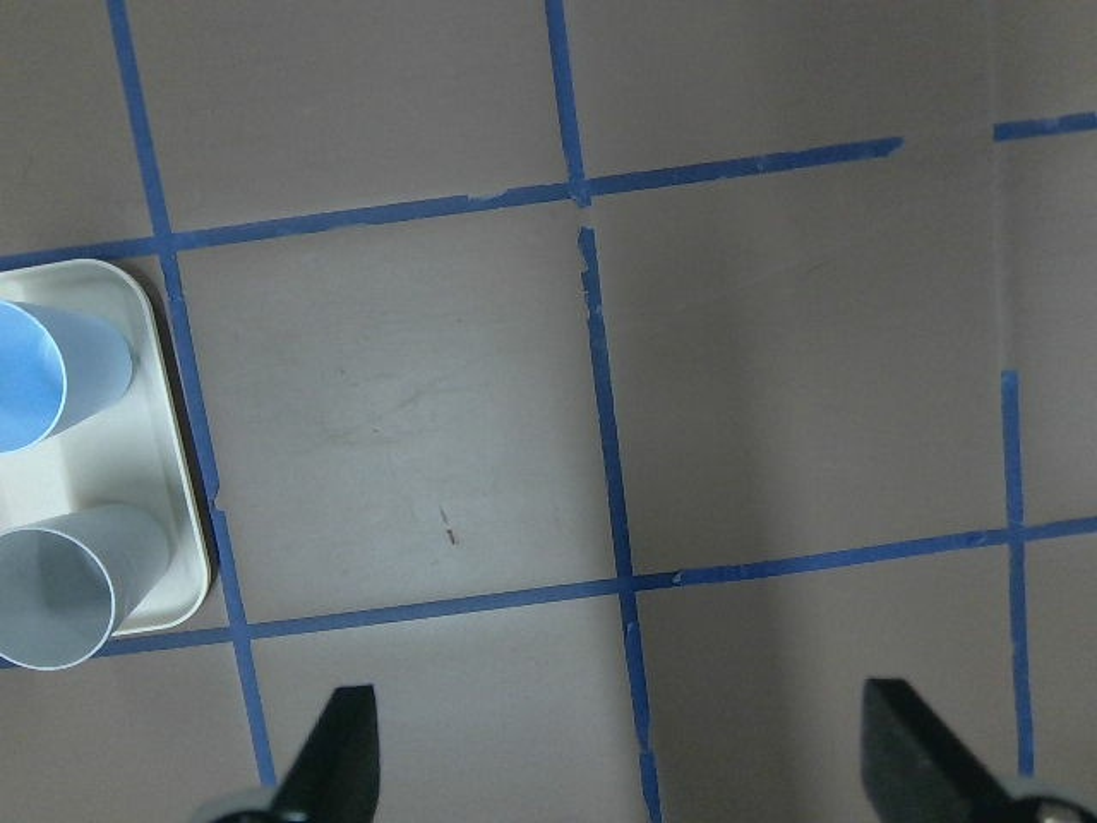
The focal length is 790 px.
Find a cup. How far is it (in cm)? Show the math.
Position in the image: (77, 570)
Edge pixels: (84, 510), (84, 659)
Size in pixels = 659 - 510 = 149 px
True size ≈ 8.2 cm
Depth = focal length · true size / size in pixels = 790 · 8.2 / 149 = 43.5 cm
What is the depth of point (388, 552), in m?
0.49
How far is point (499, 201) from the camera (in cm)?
45.4
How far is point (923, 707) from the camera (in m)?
0.13
